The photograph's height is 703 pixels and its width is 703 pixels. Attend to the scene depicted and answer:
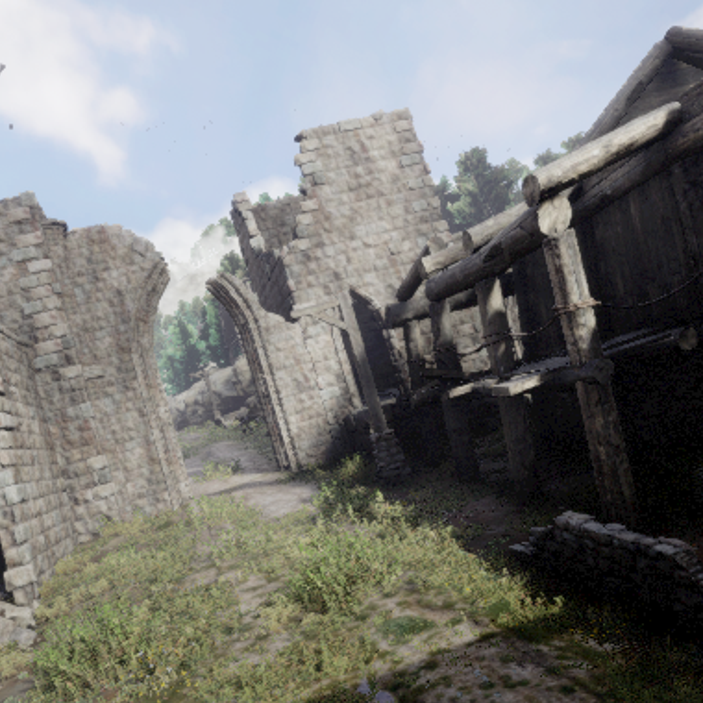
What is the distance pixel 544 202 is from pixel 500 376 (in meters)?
3.04

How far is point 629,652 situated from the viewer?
5.70m

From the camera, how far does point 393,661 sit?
20.1 feet

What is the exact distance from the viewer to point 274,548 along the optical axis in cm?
1099

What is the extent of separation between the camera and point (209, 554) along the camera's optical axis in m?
11.5

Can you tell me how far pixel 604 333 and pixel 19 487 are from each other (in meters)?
12.0

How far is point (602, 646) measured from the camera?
17.6ft

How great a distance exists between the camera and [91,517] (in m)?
15.9

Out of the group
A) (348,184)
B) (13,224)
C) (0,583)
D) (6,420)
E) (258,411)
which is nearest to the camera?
(6,420)

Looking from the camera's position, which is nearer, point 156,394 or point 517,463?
point 517,463

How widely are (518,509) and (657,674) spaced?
17.8 ft

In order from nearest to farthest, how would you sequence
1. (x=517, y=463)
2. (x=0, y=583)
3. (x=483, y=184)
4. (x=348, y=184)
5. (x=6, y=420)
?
(x=517, y=463) < (x=6, y=420) < (x=0, y=583) < (x=348, y=184) < (x=483, y=184)

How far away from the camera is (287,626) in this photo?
24.7 ft

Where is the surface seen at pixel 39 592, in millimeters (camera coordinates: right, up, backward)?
(-6607, -5119, -11410)

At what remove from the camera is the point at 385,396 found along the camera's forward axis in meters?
23.2

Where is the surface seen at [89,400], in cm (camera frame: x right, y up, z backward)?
(-798, -149, -1699)

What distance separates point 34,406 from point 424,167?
15.2 m

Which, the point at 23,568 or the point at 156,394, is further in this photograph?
the point at 156,394

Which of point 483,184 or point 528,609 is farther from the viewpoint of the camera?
point 483,184

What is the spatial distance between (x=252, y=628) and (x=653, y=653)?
4.76 m

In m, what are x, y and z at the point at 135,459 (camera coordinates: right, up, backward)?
(-6.67, -3.34, -17.30)

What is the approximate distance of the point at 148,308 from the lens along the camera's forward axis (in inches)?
722

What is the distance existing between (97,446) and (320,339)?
25.8 feet
